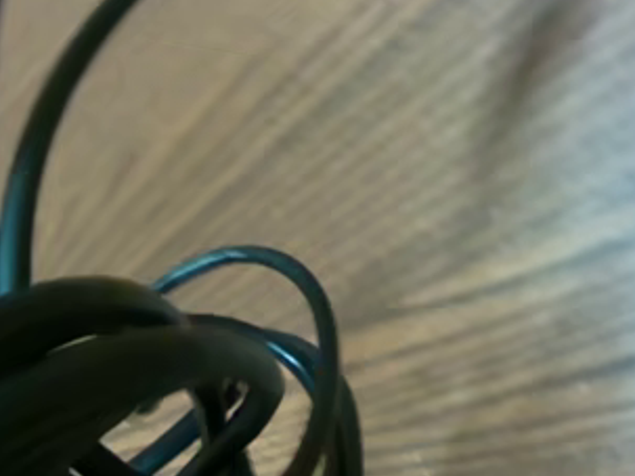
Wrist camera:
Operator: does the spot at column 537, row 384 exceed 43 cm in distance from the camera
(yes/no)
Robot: no
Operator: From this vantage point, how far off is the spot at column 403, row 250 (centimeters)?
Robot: The camera is 23 cm from the spot at column 403, row 250.
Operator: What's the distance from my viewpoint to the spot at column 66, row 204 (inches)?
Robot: Looks like 14 in.
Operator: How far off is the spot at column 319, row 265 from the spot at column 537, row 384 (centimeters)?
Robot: It's about 9 cm.
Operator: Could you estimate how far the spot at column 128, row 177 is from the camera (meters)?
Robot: Somewhere near 0.32 m.
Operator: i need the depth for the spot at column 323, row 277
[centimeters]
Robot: 25 cm or so.
